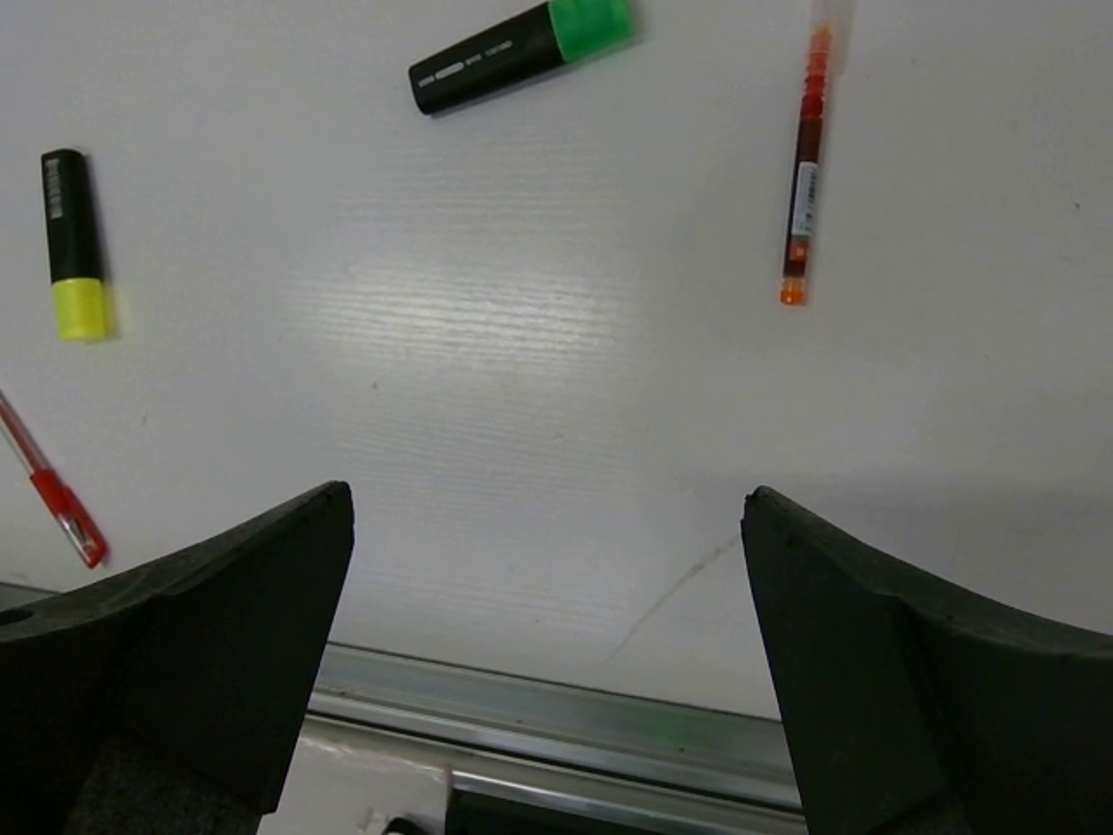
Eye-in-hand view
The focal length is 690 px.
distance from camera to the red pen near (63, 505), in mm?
Roughly 393 millimetres.

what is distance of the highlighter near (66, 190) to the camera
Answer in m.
Roughly 0.370 metres.

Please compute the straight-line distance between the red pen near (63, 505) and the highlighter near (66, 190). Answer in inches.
Roughly 7.0 inches.

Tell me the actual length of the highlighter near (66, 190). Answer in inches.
Roughly 4.1 inches.

